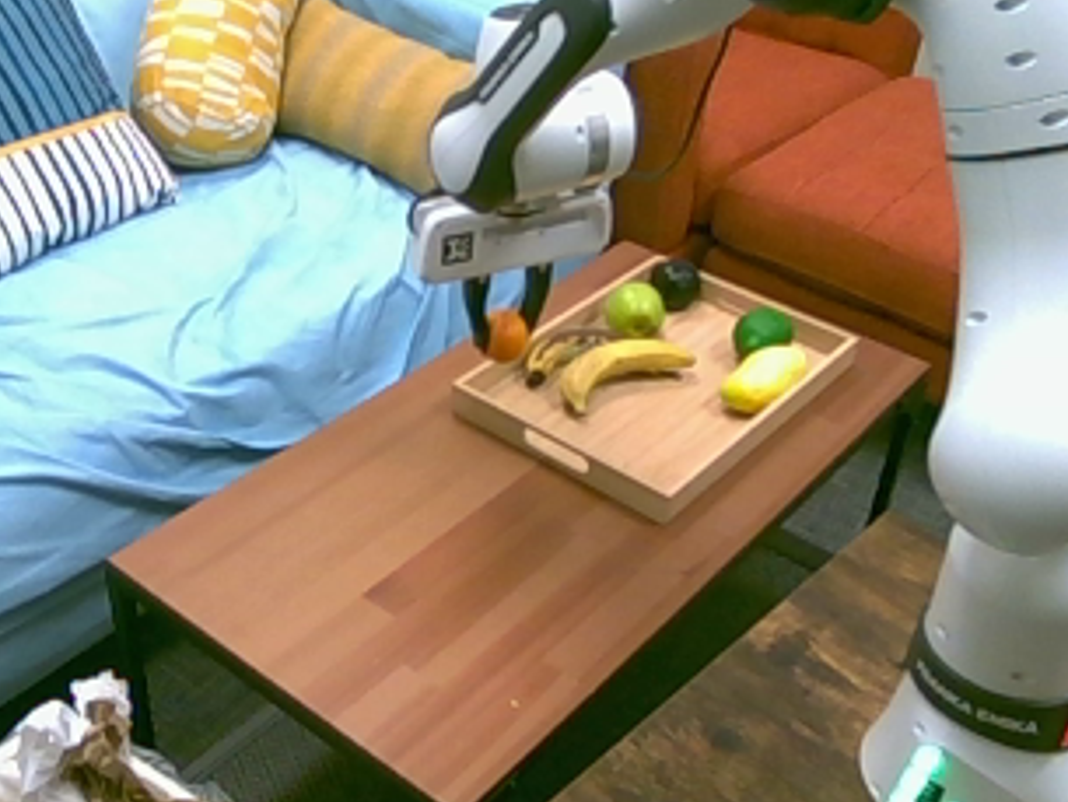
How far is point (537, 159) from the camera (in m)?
1.11
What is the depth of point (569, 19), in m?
0.99
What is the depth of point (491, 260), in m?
1.32
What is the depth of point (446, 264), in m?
1.30
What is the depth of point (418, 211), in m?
1.27
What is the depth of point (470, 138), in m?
1.10
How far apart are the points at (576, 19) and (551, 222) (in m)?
0.35
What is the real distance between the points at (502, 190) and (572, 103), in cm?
9.6
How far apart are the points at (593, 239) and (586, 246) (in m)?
0.009
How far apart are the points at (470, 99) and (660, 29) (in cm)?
18.0
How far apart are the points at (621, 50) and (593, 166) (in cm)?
17.0
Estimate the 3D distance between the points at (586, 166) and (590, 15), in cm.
18.9
